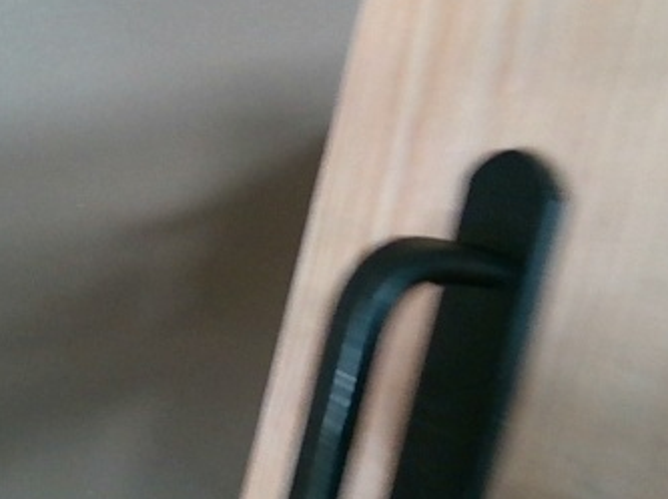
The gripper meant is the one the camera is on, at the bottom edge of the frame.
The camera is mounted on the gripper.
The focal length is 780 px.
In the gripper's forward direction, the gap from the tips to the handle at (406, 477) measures 14 mm.
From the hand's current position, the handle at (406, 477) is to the right.
